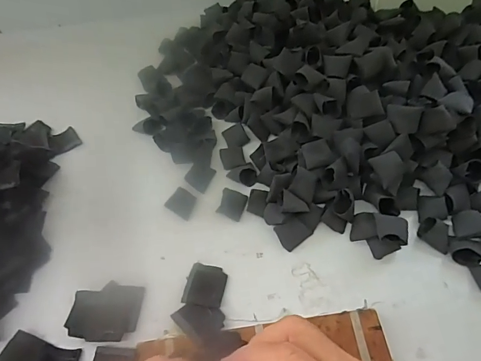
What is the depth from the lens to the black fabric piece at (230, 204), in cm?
53.0
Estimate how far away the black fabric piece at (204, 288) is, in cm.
46.6
